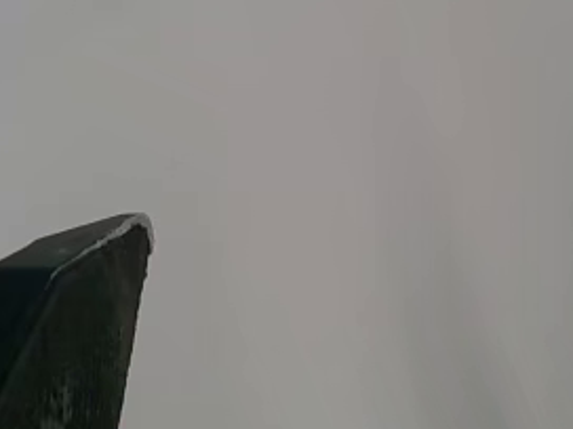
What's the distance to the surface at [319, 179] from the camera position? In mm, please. approx. 269 mm
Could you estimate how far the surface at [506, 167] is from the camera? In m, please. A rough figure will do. approx. 0.25 m
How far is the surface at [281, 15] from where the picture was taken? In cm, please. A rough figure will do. approx. 31 cm
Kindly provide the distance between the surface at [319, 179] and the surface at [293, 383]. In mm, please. approx. 66 mm
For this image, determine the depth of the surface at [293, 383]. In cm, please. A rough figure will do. approx. 24 cm
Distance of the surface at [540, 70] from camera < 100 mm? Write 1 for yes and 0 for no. 0
